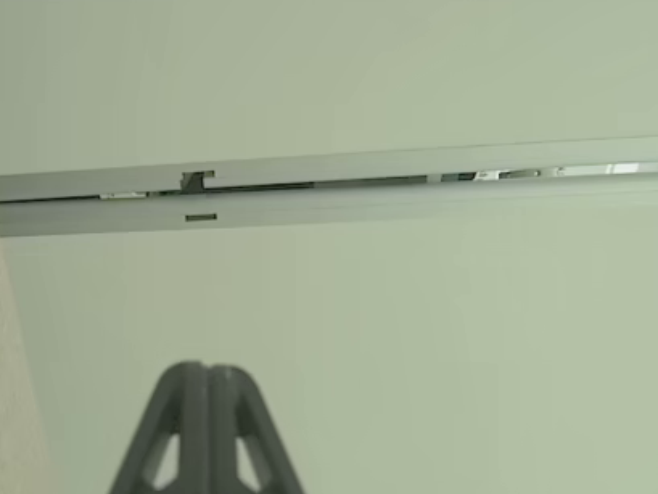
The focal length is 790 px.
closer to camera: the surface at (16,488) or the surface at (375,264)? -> The surface at (16,488).
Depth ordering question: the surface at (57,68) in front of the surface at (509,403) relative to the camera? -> Yes.
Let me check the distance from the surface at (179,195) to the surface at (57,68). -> 167 mm.
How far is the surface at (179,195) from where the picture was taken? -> 787 mm.
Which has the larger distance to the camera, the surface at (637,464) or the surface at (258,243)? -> The surface at (637,464).
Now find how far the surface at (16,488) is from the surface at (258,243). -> 405 mm.
